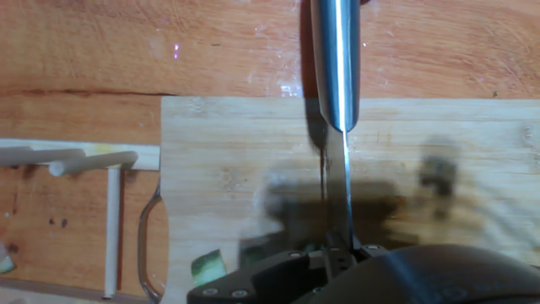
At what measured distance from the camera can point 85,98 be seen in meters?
0.318

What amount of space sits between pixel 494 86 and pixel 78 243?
1.178 feet

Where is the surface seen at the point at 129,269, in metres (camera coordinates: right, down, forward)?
(-0.121, 0.097, 0.319)

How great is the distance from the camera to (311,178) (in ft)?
0.952

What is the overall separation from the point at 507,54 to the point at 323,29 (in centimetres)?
19.4

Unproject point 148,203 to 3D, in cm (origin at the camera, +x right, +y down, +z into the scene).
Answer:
(-10.3, 4.1, 31.2)

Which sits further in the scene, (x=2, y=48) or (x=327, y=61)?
(x=2, y=48)

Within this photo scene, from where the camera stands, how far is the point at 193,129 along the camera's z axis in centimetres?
29.5

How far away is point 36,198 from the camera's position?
323 millimetres

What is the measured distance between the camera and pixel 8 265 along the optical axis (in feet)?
1.059

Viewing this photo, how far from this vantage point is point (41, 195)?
12.69 inches

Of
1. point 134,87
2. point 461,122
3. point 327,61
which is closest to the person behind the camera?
point 327,61

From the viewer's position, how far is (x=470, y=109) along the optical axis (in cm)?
28.1

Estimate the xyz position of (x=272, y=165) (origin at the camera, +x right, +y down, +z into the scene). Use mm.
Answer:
(-3, 9, 292)

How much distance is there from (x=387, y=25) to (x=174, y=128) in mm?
185

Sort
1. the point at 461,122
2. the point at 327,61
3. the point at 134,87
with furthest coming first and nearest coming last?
1. the point at 134,87
2. the point at 461,122
3. the point at 327,61

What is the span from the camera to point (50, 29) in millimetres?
318

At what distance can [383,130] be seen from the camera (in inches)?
11.25

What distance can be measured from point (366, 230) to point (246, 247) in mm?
92

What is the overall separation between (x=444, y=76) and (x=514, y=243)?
0.444ft

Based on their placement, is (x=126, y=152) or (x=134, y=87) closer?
(x=126, y=152)

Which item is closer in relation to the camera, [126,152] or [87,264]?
[126,152]

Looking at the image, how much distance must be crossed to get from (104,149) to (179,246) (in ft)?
0.330
